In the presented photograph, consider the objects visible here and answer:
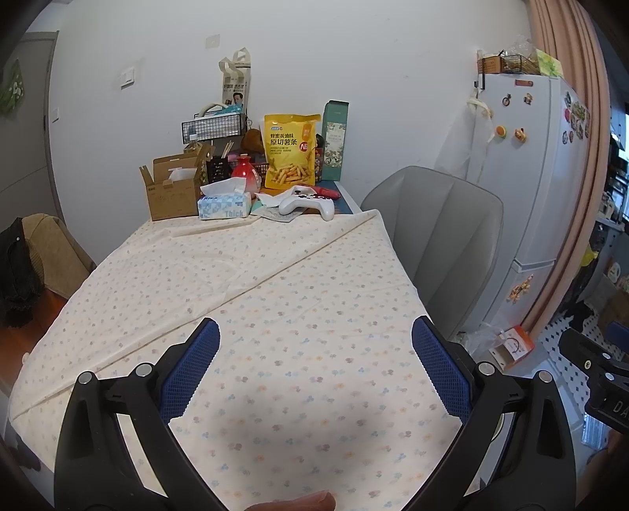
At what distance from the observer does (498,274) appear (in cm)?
91.6

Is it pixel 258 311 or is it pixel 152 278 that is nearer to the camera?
pixel 258 311

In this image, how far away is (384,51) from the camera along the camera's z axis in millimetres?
789

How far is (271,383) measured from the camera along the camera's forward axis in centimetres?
25.3

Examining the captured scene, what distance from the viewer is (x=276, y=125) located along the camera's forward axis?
2.572ft

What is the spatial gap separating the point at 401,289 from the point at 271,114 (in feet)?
2.41

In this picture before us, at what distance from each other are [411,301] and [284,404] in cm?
26.9

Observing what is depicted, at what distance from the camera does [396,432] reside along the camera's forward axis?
0.20 meters

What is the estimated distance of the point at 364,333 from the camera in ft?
1.07

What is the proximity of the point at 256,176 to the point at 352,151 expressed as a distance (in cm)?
51.5

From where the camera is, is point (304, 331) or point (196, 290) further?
point (196, 290)

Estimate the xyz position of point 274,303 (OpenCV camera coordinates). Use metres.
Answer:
(-0.062, 0.081, 0.373)

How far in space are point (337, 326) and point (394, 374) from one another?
4.30 inches

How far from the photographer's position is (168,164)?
61.2cm

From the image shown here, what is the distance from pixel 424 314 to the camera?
36.1 cm

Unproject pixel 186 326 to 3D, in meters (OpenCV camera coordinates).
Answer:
(-0.190, 0.111, 0.313)

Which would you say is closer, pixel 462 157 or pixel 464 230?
pixel 464 230

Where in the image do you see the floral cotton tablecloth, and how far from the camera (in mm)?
(236, 283), 383 mm
